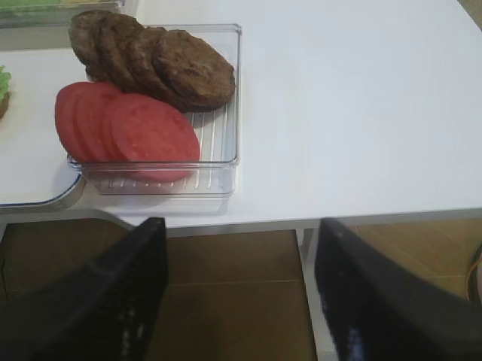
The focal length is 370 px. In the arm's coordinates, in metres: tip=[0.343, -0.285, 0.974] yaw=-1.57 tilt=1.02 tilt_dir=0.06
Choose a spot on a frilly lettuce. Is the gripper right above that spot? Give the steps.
Frilly lettuce: pixel (5, 77)
Where the gripper would land: (260, 345)
Error right in the image ~ -0.258 m
Error up in the image ~ 0.254 m
Image right, in the arm's axes = (cos(yaw), sin(yaw)) = (cos(-1.57), sin(-1.57)) = (0.001, -1.000)
Image up, in the arm's axes = (-sin(yaw), cos(yaw)) = (1.000, 0.001)
Move = error right * image right + error up * image up = -0.258 * (0.001, -1.000) + 0.254 * (1.000, 0.001) = (0.254, 0.258) m
Goal = tip + move = (0.343, -0.285) + (0.254, 0.258) = (0.597, -0.027) m
Length of the move = sqrt(0.254**2 + 0.258**2) = 0.362 m
Lined up (within 0.02 m)? 0.362 >= 0.02, so no
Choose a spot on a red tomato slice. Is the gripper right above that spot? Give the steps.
Red tomato slice: pixel (68, 97)
Where the gripper would land: (260, 345)
Error right in the image ~ -0.144 m
Error up in the image ~ 0.165 m
Image right, in the arm's axes = (cos(yaw), sin(yaw)) = (cos(-1.57), sin(-1.57)) = (0.001, -1.000)
Image up, in the arm's axes = (-sin(yaw), cos(yaw)) = (1.000, 0.001)
Move = error right * image right + error up * image up = -0.144 * (0.001, -1.000) + 0.165 * (1.000, 0.001) = (0.165, 0.144) m
Goal = tip + move = (0.343, -0.285) + (0.165, 0.144) = (0.508, -0.141) m
Length of the move = sqrt(0.165**2 + 0.144**2) = 0.219 m
Lined up (within 0.02 m)? 0.219 >= 0.02, so no
